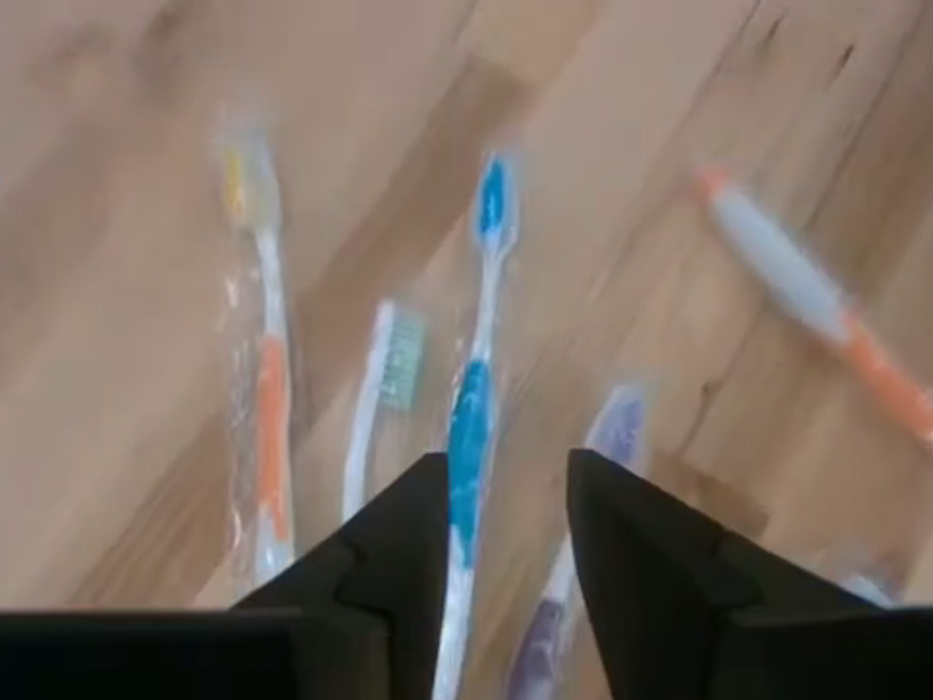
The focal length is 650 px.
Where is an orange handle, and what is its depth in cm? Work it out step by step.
Position in the image: (273, 378)
Endpoints: (270, 337), (273, 519)
Apparent size = sqrt((273 - 270)^2 + (519 - 337)^2) = 182 px
Physical size ≈ 5.6 cm
Distance = focal length * physical size / apparent size = 650 * 5.6 / 182 = 20.0 cm
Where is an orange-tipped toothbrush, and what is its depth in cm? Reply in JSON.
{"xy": [255, 209], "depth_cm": 21.0}
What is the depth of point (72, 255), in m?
0.206
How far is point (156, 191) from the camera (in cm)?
21.1
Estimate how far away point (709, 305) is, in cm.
20.7
